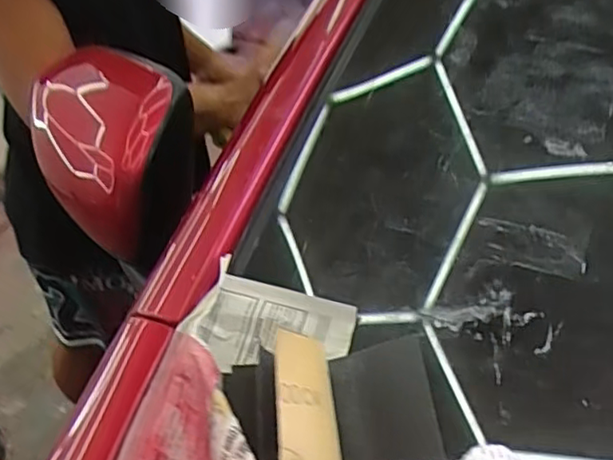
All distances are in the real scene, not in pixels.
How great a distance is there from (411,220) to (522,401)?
11.9cm

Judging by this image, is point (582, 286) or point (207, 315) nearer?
point (582, 286)

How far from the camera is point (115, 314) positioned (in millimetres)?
1196

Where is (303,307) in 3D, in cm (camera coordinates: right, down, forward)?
(-0.2, 4.4, 36.3)

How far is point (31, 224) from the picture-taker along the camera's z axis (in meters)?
1.153

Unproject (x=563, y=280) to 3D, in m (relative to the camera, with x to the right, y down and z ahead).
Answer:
(0.137, 0.027, 0.339)

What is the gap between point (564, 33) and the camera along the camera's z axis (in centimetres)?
42.2

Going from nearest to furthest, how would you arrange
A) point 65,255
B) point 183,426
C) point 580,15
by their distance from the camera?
point 183,426
point 580,15
point 65,255

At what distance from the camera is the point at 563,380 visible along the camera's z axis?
1.040 ft

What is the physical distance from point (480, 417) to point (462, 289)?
2.71 inches

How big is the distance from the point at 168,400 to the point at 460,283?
17.7cm

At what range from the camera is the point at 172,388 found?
361 millimetres

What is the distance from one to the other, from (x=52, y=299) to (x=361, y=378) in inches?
40.72

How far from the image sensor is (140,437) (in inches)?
13.69

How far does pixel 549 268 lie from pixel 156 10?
89.2 centimetres

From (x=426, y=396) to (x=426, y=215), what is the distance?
10.7cm

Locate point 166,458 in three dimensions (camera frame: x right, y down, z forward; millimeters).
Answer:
(-75, 123, 341)

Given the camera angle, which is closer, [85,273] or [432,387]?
[432,387]

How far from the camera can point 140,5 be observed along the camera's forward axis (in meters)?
1.021

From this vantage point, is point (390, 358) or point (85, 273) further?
point (85, 273)

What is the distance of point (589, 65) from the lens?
402 millimetres

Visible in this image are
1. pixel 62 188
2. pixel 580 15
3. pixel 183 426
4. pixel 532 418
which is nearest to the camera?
pixel 532 418

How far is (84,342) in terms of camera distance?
4.249ft
